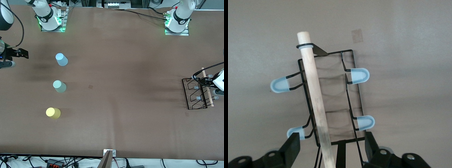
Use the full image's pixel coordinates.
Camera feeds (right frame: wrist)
What is the direct line distance between the rack near [347, 91] and the rod near [317, 101]? (Unit: mm)
=> 182 millimetres
Which is nearer to the camera, would you say: the surface at [282, 13] or the rod near [317, 101]?
=> the rod near [317, 101]
What's the distance from my viewpoint to the surface at [331, 153]? (Unit: mm)
=> 171 millimetres
Depth to the rack near [347, 91], please. (Unit: mm)
=> 334 millimetres
I want to know how far the surface at [332, 16] is from the camera. (Unit: mm)
=> 308 millimetres
The surface at [407, 93] — depth? (Unit: mm)
=> 332 millimetres
From this vantage point, how far off is the surface at [370, 115]? (Unit: mm)
=> 343 millimetres
Where along the depth axis is the surface at [426, 64], counting from the camera? (Unit: mm)
=> 320 millimetres
